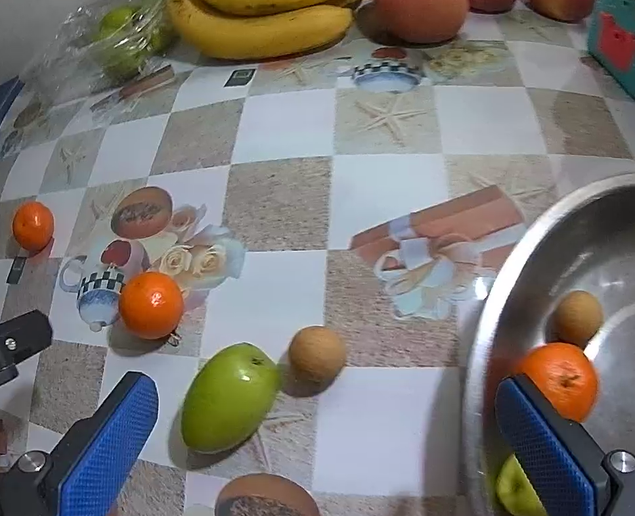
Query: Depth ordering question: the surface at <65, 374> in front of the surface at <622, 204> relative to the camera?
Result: Nope
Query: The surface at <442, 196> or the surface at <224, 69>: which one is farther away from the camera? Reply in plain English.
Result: Depth comparison of the surface at <442, 196> and the surface at <224, 69>: the farther is the surface at <224, 69>.
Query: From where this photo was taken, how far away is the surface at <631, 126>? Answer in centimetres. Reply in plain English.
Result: Measured from the camera, the surface at <631, 126> is 20.8 cm away.
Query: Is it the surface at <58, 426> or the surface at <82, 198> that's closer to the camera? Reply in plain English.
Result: Of the surface at <58, 426> and the surface at <82, 198>, the lower depth value goes to the surface at <58, 426>.
